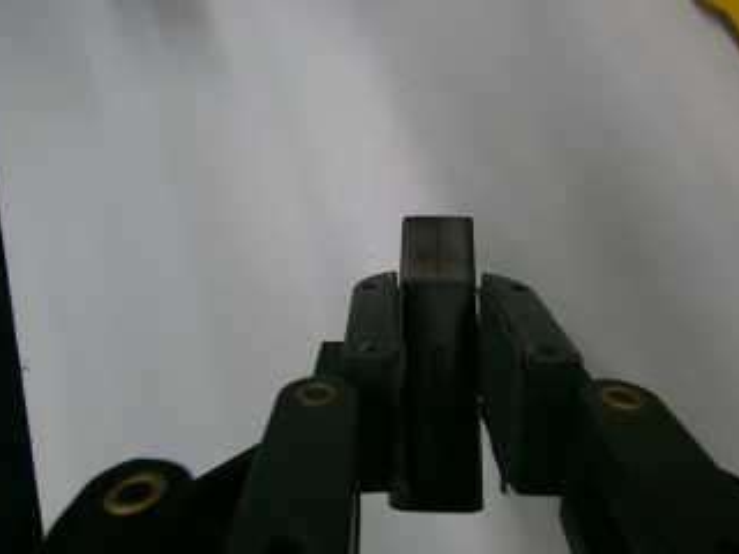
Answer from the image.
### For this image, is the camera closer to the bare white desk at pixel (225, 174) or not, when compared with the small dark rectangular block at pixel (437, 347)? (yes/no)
no

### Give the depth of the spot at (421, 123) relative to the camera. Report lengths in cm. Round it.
19 centimeters

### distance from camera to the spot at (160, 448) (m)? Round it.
0.17 meters

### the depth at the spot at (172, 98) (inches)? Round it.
8 inches

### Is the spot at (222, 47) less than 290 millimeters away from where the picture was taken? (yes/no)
yes

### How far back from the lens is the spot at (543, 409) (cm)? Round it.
7 centimeters

